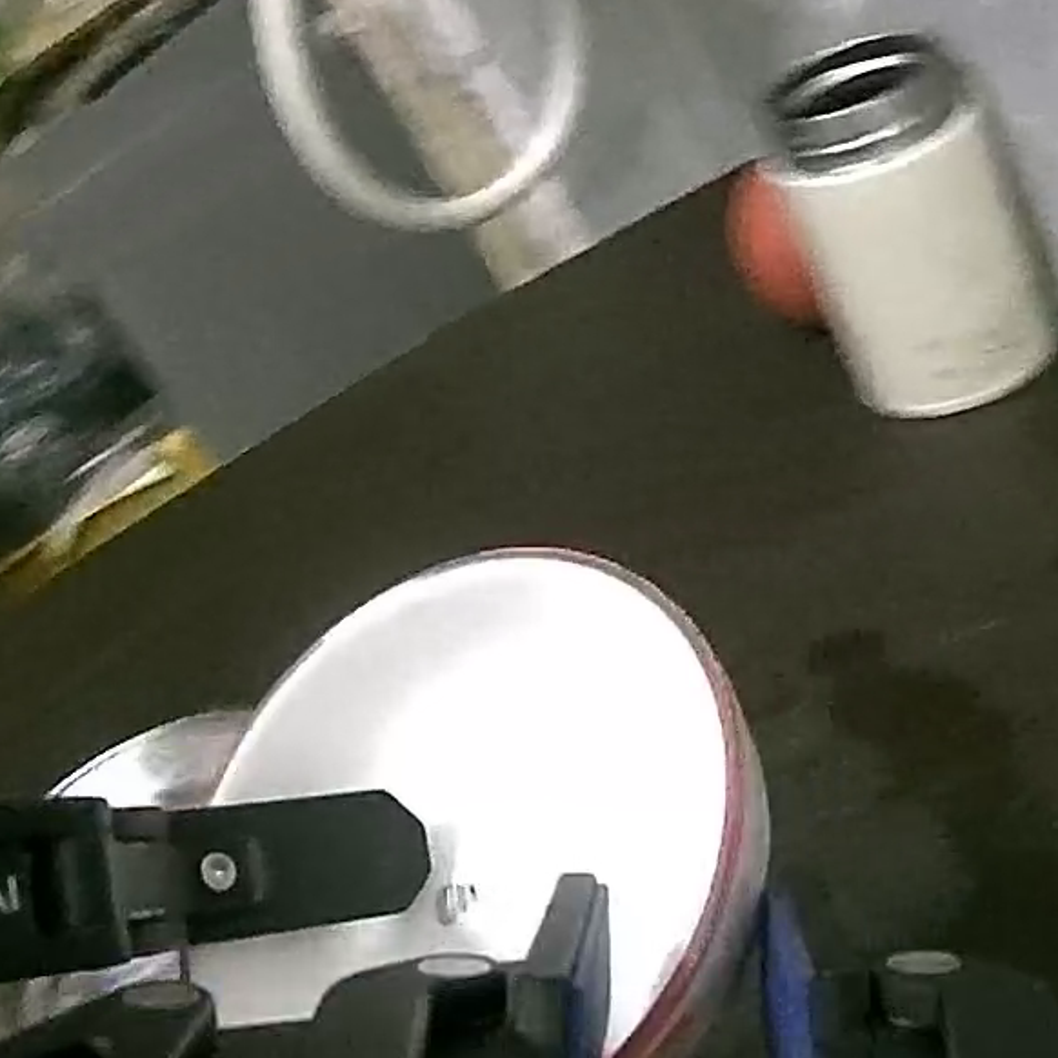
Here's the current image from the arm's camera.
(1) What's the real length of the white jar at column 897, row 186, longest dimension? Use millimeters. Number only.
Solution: 116
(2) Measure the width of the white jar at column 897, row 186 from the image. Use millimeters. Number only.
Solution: 64
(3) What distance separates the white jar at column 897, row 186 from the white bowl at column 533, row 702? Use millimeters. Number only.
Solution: 239
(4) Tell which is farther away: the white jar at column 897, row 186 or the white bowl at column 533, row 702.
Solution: white jar
